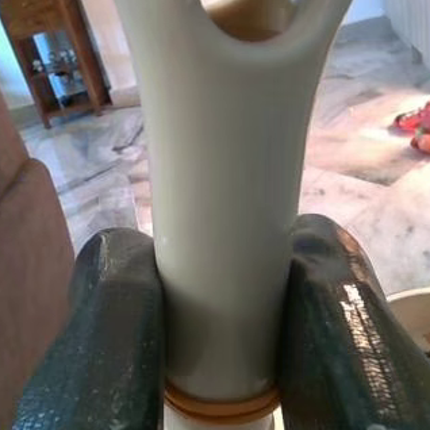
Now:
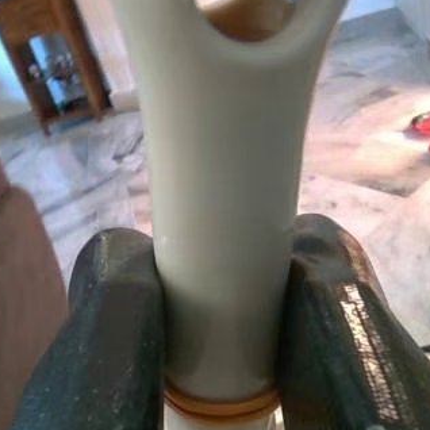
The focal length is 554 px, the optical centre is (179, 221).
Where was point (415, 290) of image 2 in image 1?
[393, 264]
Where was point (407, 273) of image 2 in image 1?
[387, 251]
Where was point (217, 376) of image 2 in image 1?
on the gripper
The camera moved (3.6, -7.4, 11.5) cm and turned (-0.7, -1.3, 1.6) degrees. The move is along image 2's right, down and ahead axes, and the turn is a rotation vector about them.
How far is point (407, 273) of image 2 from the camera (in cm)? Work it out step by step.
Same point in image 1: (387, 251)
Lens distortion: small
With the camera's turn undone = (387, 251) rotated by (0.7, 1.3, -1.6) degrees = (402, 238)
Shift in y = 238 - 273 = -35 px
Pixels from centre = 238 - 221 = 17 px
Depth = (focal length * move down - pixels from centre * move ahead) / shift = (554 * (-7.4) - 17 * 11.5) / (-35) = (-4099.6 - 195.5) / (-35) = -4295.1 / (-35) = 122.7 cm
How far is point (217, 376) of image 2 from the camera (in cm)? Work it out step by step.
Same point in image 1: it moves with the camera, so can't triangulate
Estimated depth ≈ 8.8 cm
